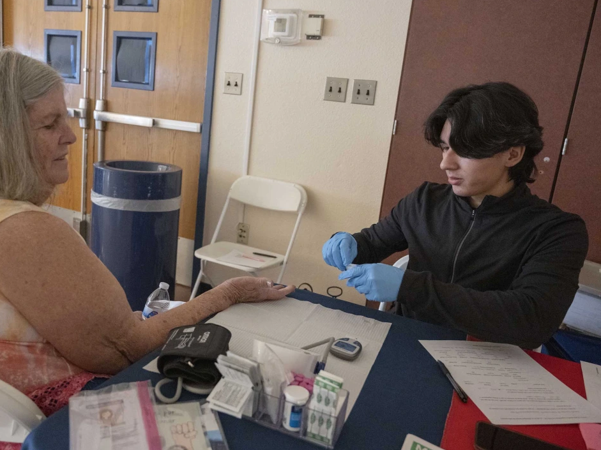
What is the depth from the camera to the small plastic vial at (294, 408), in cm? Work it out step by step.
Edge pixels: (298, 385), (290, 431)
Actual span across the line of sight ≈ 7.0 cm
Span in pixels = √((298 - 290)² + (431 - 385)²) = 47 px
Focal length ≈ 480 px
Distance = focal length × actual span / span in pixels = 480 × 7.0 / 47 = 71.5 cm
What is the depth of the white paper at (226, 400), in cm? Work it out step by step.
Edge pixels: (208, 396), (245, 409)
Actual span across the line of sight ≈ 6.3 cm
Span in pixels = √((245 - 208)² + (409 - 396)²) = 39 px
Distance = focal length × actual span / span in pixels = 480 × 6.3 / 39 = 77.5 cm
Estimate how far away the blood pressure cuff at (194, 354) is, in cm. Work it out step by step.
Edge pixels: (161, 350), (228, 350)
Actual span across the line of sight ≈ 11.6 cm
Span in pixels = 228 - 161 = 67 px
Distance = focal length × actual span / span in pixels = 480 × 11.6 / 67 = 83.1 cm
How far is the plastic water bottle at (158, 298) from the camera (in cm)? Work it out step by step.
Edge pixels: (169, 284), (143, 317)
Actual span across the line of sight ≈ 13.4 cm
Span in pixels = √((169 - 143)² + (317 - 284)²) = 42 px
Distance = focal length × actual span / span in pixels = 480 × 13.4 / 42 = 153.1 cm
